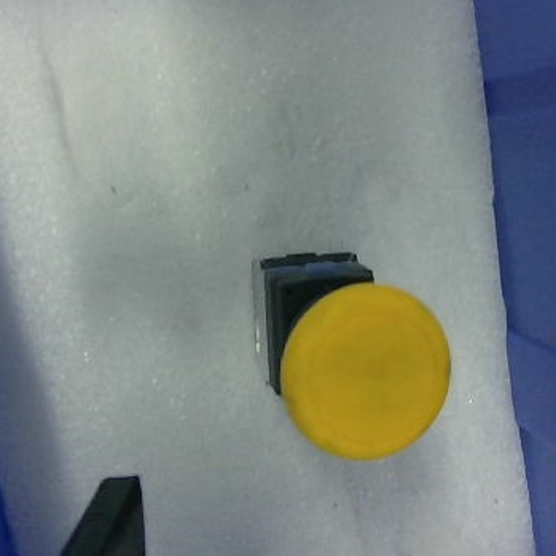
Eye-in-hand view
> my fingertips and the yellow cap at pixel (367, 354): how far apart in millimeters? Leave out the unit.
31
